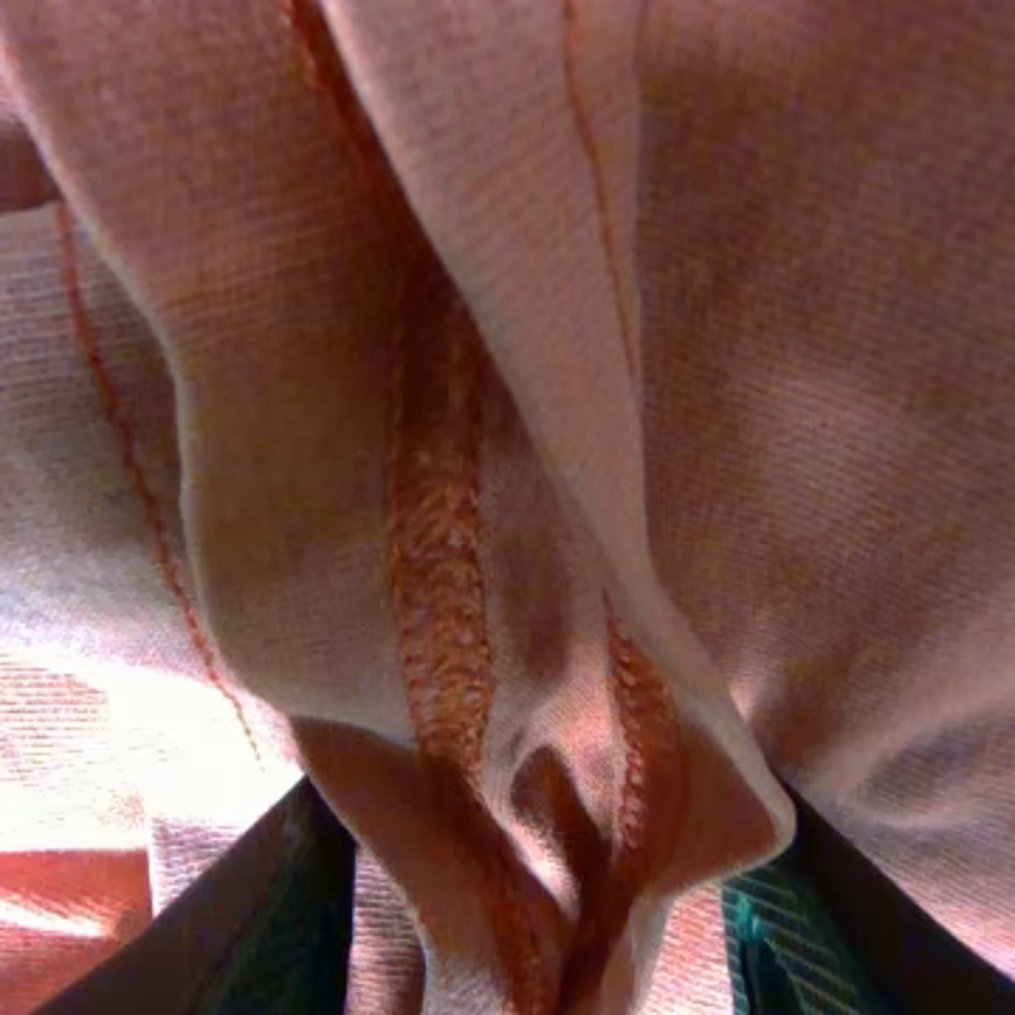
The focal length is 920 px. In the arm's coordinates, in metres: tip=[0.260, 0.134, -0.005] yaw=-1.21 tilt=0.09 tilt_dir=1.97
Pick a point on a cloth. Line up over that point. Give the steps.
Cloth: at (672, 491)
Going straight down, the gripper lands at: (528, 839)
Offset right in the image ≈ 0.012 m
Offset up in the image ≈ 0.040 m
Image right, in the arm's axes = (cos(yaw), sin(yaw)) = (cos(-1.21), sin(-1.21)) = (0.353, -0.936)
Image up, in the arm's axes = (-sin(yaw), cos(yaw)) = (0.936, 0.353)
Move = offset right × image right + offset up × image up = 0.012 × (0.353, -0.936) + 0.040 × (0.936, 0.353) = (0.042, 0.003) m
Target = tip + move = (0.260, 0.134) + (0.042, 0.003) = (0.302, 0.137) m
Distance to move = √(0.042² + 0.003²) = 0.042 m
Lined up before moving (within 0.02 m)? 0.042 ≥ 0.02, so no
